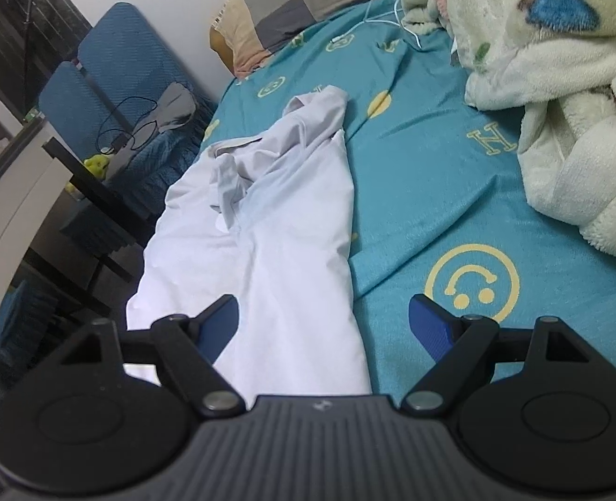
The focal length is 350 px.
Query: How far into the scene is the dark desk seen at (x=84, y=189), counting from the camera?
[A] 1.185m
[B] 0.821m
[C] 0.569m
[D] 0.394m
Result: B
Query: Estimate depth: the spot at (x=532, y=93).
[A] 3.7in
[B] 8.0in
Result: B
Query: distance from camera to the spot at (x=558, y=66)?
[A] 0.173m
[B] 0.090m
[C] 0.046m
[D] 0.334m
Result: A
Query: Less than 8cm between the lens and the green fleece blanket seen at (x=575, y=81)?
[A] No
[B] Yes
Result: A
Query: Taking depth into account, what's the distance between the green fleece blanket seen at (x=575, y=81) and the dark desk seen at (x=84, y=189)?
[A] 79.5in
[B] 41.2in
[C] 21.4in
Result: B
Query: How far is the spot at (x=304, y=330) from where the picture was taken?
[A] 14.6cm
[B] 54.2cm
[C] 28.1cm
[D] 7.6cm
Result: C
